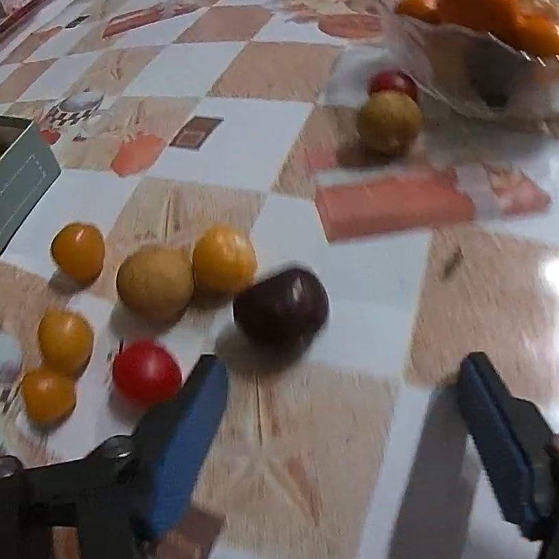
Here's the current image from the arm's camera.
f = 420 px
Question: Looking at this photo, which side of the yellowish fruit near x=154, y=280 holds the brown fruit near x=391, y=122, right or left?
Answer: right

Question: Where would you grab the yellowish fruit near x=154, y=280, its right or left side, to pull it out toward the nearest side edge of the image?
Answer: left

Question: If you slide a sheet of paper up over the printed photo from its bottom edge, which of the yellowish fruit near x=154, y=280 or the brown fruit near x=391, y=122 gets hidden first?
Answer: the yellowish fruit

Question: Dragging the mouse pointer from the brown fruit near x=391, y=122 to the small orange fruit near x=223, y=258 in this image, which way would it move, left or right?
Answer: left

